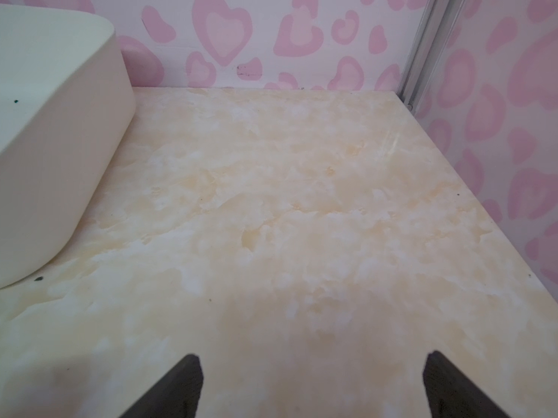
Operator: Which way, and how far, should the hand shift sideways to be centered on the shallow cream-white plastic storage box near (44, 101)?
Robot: 16.4 cm left
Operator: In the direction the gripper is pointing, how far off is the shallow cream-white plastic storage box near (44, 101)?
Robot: About 10.6 cm
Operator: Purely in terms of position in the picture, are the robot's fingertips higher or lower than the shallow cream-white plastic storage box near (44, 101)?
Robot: Lower
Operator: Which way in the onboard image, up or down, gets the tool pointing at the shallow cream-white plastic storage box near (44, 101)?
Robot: Up
